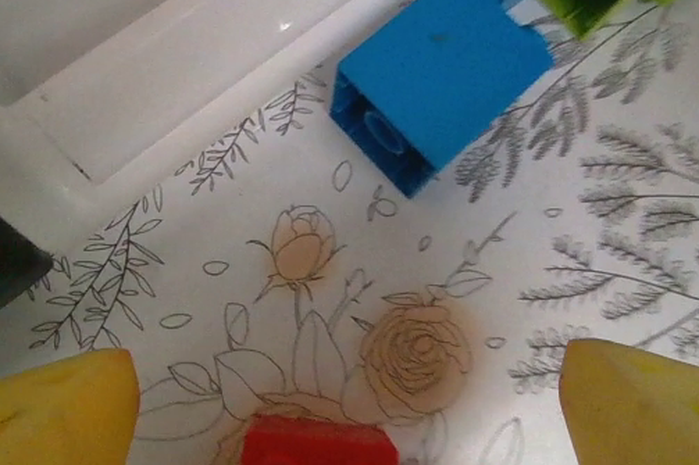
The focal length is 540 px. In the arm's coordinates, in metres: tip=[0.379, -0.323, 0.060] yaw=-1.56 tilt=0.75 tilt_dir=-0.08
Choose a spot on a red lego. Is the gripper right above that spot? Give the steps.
Red lego: at (298, 461)
Where the gripper would land: (335, 363)
Gap right in the image ~ -0.009 m
Gap up in the image ~ -0.018 m
Image right, in the arm's axes = (cos(yaw), sin(yaw)) = (cos(-1.56), sin(-1.56)) = (0.011, -1.000)
Image up, in the arm's axes = (-sin(yaw), cos(yaw)) = (1.000, 0.011)
Move = gap right * image right + gap up * image up = -0.009 * (0.011, -1.000) + (-0.018) * (1.000, 0.011) = (-0.018, 0.009) m
Goal = tip + move = (0.379, -0.323) + (-0.018, 0.009) = (0.361, -0.314) m
Length of the move = sqrt((-0.018)**2 + 0.009**2) = 0.02012 m
Lined up (within 0.02 m)? 0.02012 >= 0.02, so no
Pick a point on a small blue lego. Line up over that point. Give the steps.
Small blue lego: at (424, 86)
Where the gripper would land: (335, 363)
Gap right in the image ~ 0.018 m
Gap up in the image ~ 0.057 m
Image right, in the arm's axes = (cos(yaw), sin(yaw)) = (cos(-1.56), sin(-1.56)) = (0.011, -1.000)
Image up, in the arm's axes = (-sin(yaw), cos(yaw)) = (1.000, 0.011)
Move = gap right * image right + gap up * image up = 0.018 * (0.011, -1.000) + 0.057 * (1.000, 0.011) = (0.057, -0.017) m
Goal = tip + move = (0.379, -0.323) + (0.057, -0.017) = (0.436, -0.340) m
Length of the move = sqrt(0.057**2 + (-0.017)**2) = 0.059 m
Lined up before the move (within 0.02 m)? 0.059 >= 0.02, so no
